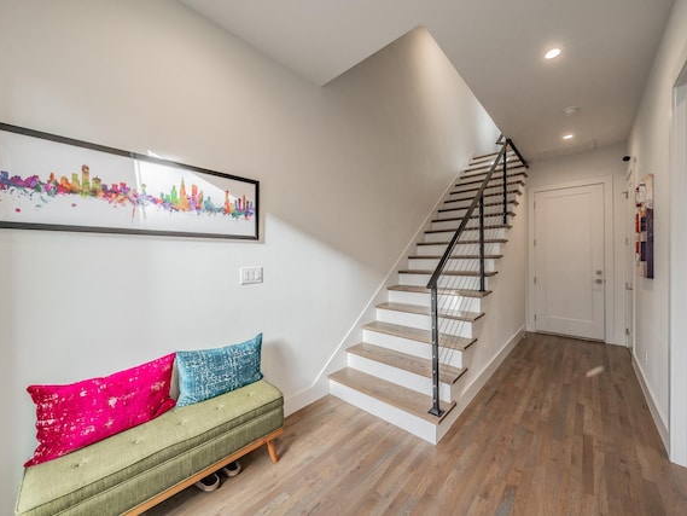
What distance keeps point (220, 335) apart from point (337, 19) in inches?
86.5

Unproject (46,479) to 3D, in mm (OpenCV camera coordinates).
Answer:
(-1172, 878, 1199)

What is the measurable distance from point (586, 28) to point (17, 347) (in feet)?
12.1

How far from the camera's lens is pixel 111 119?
1.56 m

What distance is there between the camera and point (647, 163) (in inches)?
91.0

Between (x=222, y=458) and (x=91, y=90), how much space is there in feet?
6.67

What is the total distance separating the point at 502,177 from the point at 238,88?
3.42 m

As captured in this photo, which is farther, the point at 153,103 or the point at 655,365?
the point at 655,365

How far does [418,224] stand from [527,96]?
1.81 m

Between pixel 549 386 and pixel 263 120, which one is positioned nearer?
pixel 263 120

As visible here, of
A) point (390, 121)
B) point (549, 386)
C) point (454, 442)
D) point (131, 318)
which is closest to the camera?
point (131, 318)

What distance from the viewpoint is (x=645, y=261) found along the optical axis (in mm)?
2158

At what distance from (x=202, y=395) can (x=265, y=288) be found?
797 mm

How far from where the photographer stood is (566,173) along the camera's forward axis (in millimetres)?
4081

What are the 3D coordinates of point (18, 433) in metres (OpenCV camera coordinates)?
(-1.43, 0.78, 1.35)

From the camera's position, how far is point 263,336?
2218 mm

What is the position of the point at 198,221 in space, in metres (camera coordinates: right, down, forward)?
(-0.91, -0.23, 1.85)

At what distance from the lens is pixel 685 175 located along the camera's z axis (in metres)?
1.54

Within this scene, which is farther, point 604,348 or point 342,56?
point 604,348

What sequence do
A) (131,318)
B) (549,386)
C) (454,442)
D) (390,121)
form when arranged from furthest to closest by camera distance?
1. (390,121)
2. (549,386)
3. (454,442)
4. (131,318)

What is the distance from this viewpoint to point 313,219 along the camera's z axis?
2521 mm

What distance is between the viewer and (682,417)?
1.59 m

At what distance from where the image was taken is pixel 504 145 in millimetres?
3621
